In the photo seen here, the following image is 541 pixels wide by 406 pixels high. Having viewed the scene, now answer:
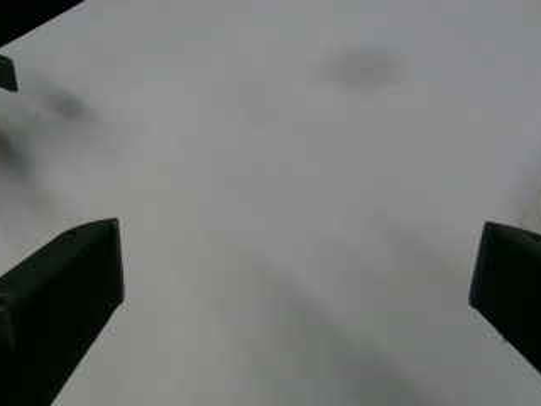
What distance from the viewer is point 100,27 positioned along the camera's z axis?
1.462ft

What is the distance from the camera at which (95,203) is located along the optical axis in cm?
27.6

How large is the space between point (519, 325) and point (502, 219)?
154 mm

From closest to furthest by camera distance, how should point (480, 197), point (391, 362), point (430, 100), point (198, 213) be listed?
point (391, 362) → point (480, 197) → point (198, 213) → point (430, 100)

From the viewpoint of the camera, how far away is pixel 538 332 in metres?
0.077

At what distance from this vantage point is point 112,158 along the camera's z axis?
30.2 centimetres

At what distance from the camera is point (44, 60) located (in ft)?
1.387

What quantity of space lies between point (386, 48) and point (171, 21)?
25.0 centimetres

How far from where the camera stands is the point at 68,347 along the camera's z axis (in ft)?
0.223

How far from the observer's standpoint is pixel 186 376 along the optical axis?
193 mm

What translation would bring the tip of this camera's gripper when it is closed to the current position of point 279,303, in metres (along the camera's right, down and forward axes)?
(0.000, 0.050, 0.094)

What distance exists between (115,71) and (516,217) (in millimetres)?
375

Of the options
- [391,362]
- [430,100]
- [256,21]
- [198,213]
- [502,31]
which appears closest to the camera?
[391,362]

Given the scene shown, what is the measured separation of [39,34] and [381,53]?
43.4 centimetres

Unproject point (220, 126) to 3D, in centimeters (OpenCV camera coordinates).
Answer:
(-4.1, -6.3, 30.0)

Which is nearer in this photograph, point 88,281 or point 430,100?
point 88,281

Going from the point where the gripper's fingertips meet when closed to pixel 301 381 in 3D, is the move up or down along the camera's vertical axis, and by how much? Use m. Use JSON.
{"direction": "down", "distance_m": 0.082}

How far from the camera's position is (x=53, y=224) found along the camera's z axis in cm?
27.2

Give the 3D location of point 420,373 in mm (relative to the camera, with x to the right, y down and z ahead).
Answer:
(71, 80, 175)

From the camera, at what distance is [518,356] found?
6.77 inches

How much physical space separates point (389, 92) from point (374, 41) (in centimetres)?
7.0

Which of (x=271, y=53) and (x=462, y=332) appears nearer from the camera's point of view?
(x=462, y=332)

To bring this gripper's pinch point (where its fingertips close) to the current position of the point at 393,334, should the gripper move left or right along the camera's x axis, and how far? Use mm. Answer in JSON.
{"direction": "right", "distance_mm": 57}

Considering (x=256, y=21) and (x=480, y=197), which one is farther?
(x=256, y=21)

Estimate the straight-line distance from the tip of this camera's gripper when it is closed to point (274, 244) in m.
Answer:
0.118

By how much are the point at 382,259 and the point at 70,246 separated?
17.3 centimetres

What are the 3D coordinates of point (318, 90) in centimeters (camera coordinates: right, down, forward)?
(3.9, -9.2, 30.3)
